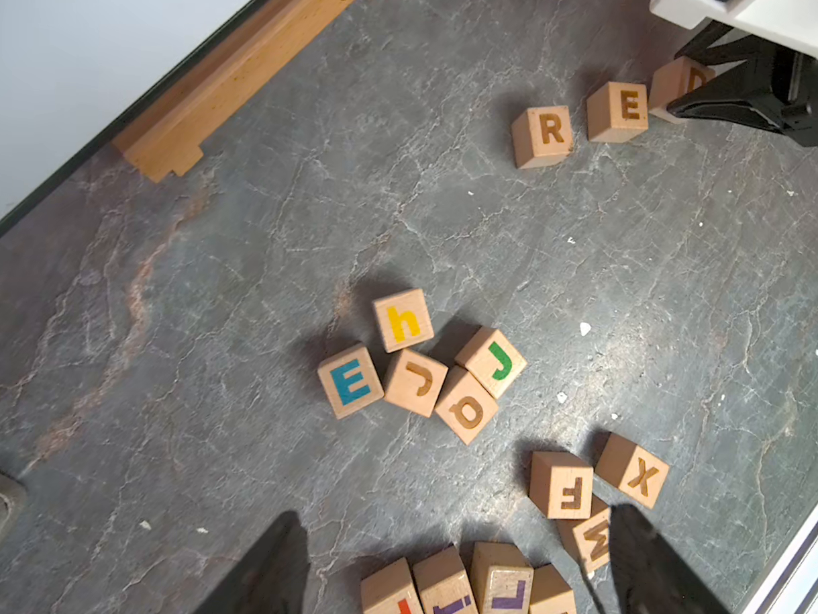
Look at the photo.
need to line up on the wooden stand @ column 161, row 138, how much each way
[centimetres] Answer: Left 13.7 cm / up 4.6 cm
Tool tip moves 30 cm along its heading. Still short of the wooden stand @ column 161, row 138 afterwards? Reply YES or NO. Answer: NO
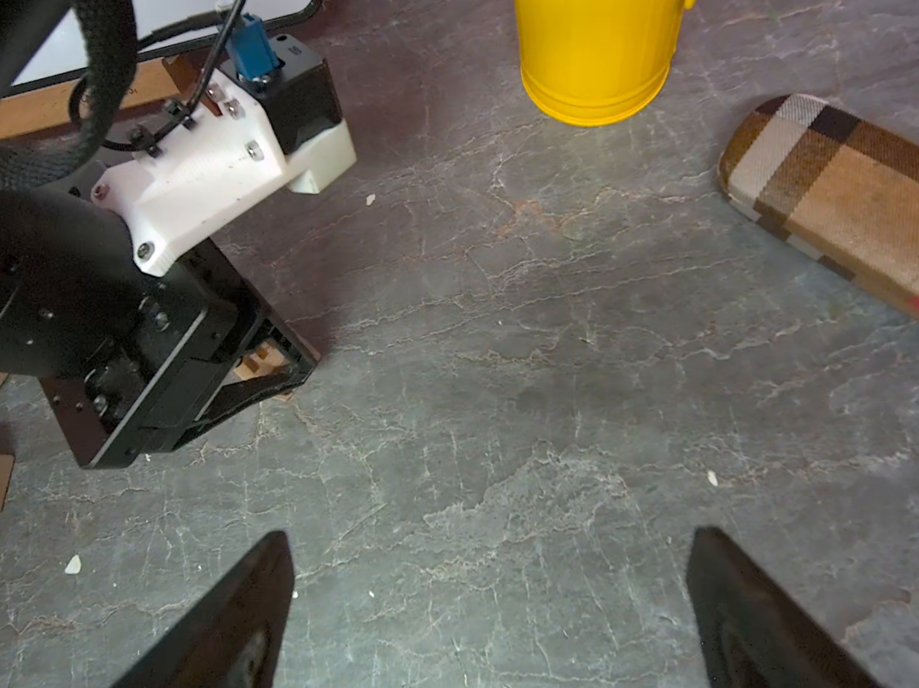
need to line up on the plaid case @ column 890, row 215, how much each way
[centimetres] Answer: Right 17.7 cm / up 1.6 cm
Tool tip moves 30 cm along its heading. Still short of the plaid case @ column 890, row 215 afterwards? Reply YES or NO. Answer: NO
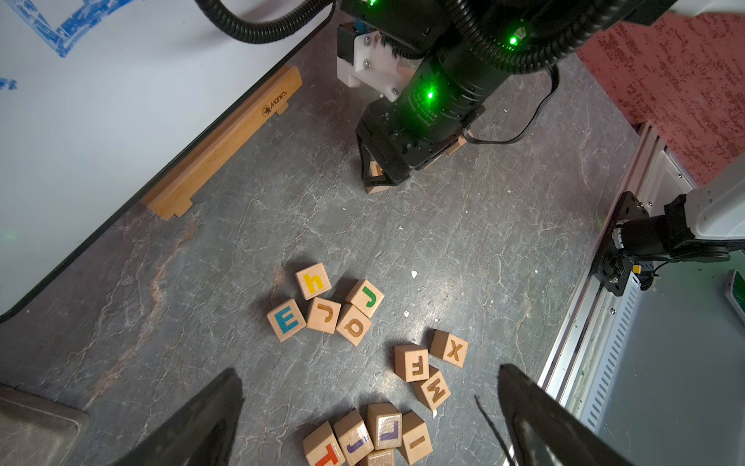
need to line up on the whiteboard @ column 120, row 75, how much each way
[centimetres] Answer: Left 16.8 cm / up 9.7 cm
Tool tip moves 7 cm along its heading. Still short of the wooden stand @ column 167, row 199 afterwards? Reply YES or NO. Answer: YES
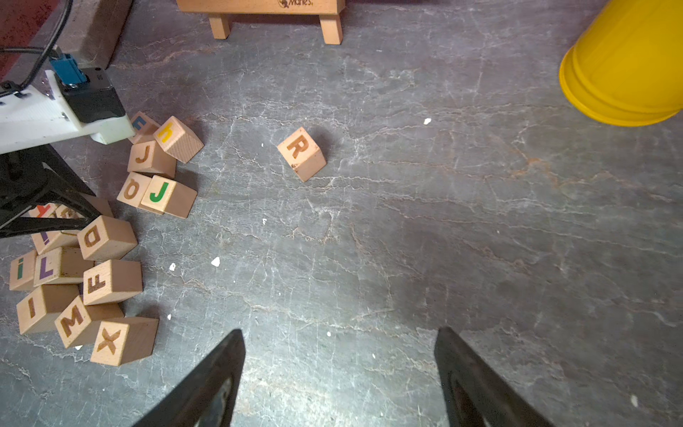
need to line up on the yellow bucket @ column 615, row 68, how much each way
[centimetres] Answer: Right 19.9 cm / up 9.5 cm
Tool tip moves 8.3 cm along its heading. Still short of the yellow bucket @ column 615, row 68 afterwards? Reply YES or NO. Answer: YES
